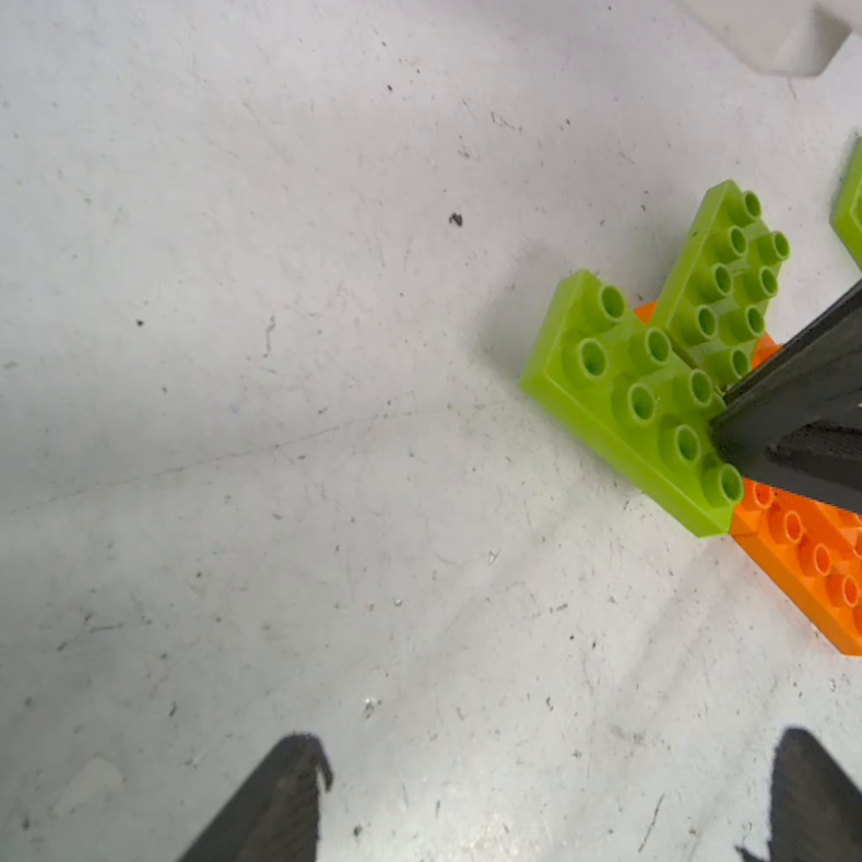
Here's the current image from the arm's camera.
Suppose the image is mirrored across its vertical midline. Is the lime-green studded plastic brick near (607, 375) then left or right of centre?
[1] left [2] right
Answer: [1]
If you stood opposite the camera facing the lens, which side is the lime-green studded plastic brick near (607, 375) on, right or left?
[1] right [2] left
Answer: [2]
